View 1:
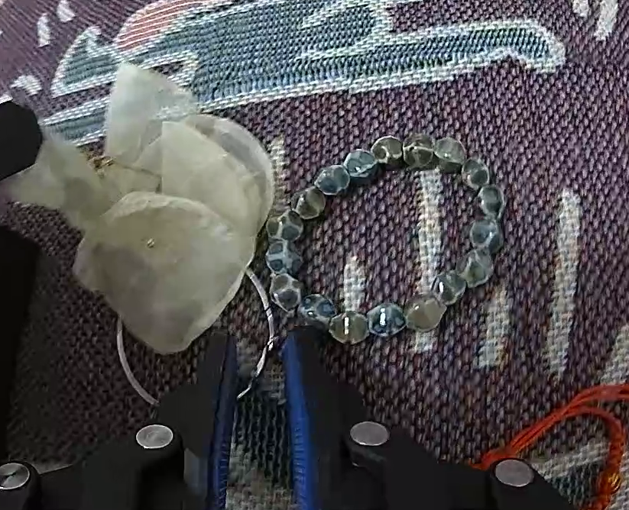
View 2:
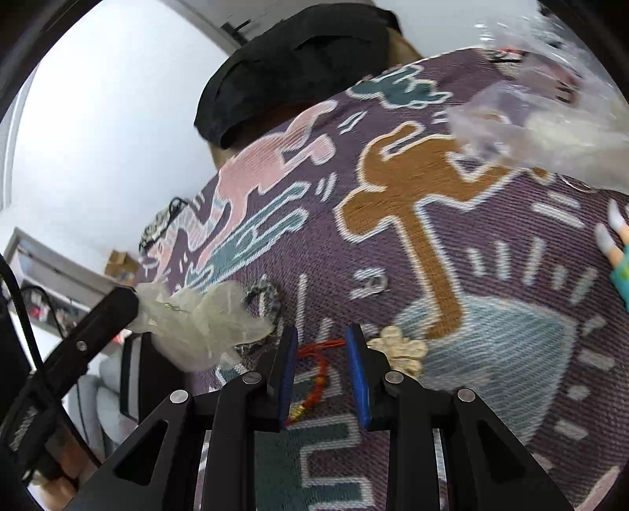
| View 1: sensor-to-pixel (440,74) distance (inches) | 5.6 |
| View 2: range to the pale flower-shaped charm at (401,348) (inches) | 4.9 |
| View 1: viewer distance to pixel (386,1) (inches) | 6.2 |
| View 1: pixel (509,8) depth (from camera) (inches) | 5.8 |
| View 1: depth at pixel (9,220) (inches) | 6.2 |
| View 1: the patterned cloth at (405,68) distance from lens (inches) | 5.7 |
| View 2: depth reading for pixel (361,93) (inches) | 9.3 |
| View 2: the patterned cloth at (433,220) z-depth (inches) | 5.7 |
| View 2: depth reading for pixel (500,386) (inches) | 3.4 |
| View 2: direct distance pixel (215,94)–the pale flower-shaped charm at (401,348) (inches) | 22.9 |
